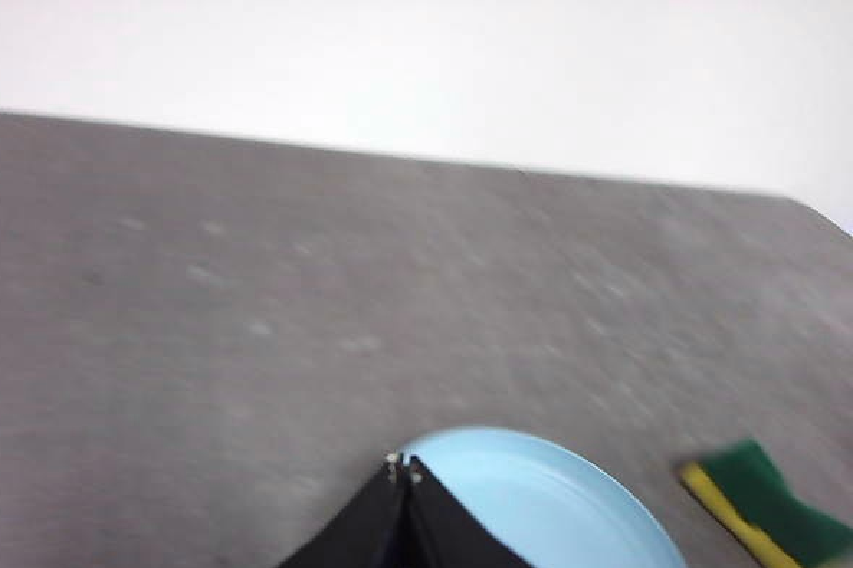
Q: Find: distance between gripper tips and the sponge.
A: 411mm
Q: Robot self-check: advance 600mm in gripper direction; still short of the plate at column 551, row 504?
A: no
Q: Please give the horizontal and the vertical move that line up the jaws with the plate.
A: right: 98mm; down: 179mm
